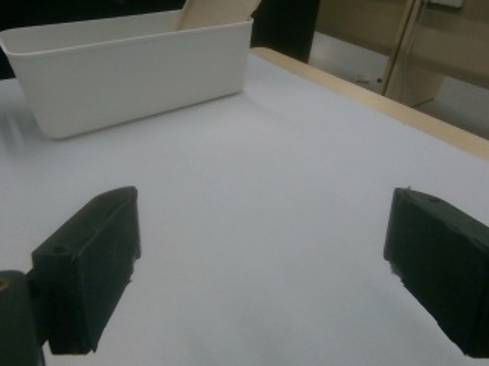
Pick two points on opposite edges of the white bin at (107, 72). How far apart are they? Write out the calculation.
Actual span ≈ 25.4 cm
Opposite edges: (21, 85), (246, 59)
Span in pixels = √((246 − 21)² + (85 − 59)²) = 226 px
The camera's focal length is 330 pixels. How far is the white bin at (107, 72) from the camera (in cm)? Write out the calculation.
Depth = focal length × actual span ÷ span in pixels = 330 × 25.4 ÷ 226 = 37.1 cm
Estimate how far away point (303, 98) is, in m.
0.456
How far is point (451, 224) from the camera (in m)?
0.077
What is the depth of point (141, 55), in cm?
35.0
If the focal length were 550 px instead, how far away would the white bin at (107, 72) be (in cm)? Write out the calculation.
Depth = focal length × actual span ÷ span in pixels = 550 × 25.4 ÷ 226 = 61.8 cm
